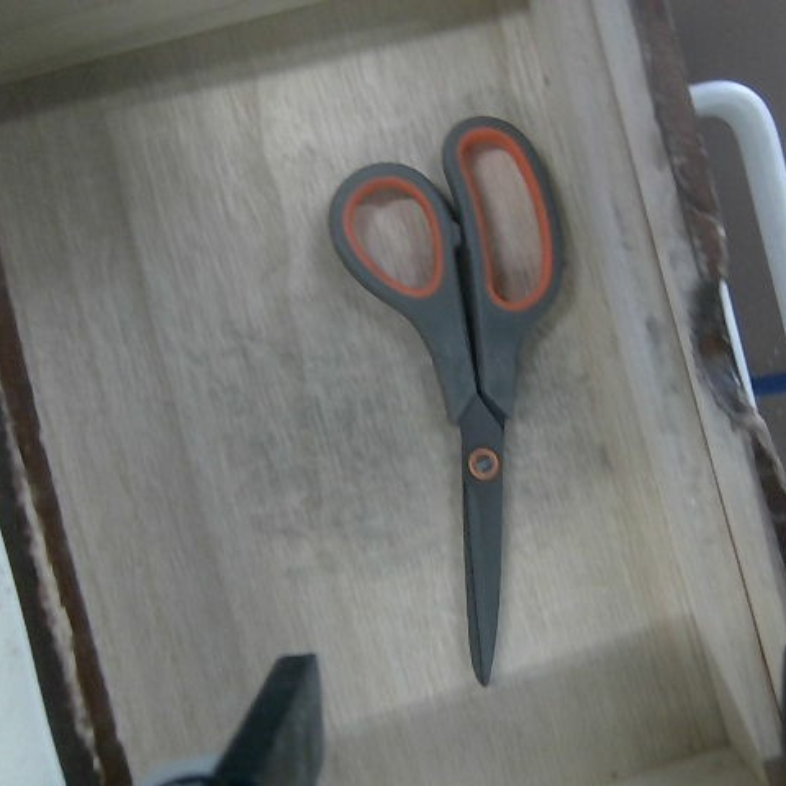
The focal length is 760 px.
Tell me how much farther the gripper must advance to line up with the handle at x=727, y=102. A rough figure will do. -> Approximately 4 in.
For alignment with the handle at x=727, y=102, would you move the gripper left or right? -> Hmm, right.
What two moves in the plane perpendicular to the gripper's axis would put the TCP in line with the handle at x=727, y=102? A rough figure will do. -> The gripper should go 2 in to the right and 6 in up.
